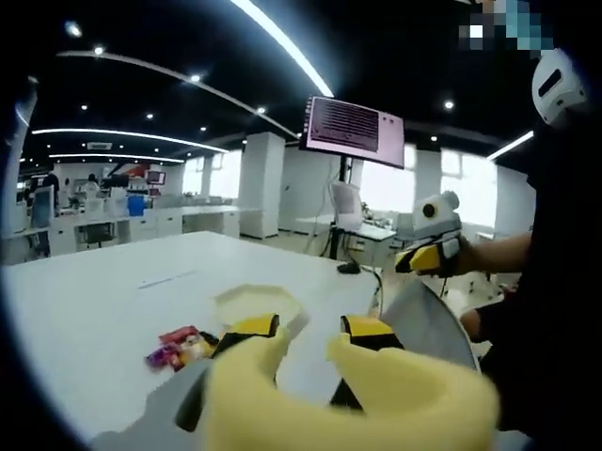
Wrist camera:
> Based on this photo, what's the distance between the pale hexagonal container @ <255, 305> and the spot at pixel <365, 231>? Measure in inches. Round it.
27
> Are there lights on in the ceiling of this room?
Yes, bright strip lights and small spotlights are lit on the dark ceiling.
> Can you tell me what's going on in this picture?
A wide-angle view from a gripper shows a white table with a pale tray and some colourful small items on it, in an office-like room with a screen on a stand and a person in dark clothes at the right holding a similar device.
> Find the depth of the pale hexagonal container @ <255, 305>. Measure in inches. Round it.
18
> Do you think the spot at pixel <235, 298> or the spot at pixel <480, 209> is closer to the camera?
spot at pixel <235, 298>
> Find the depth of the point @ <345, 170>. Measure in inches. Round it.
44
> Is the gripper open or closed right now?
It looks open.
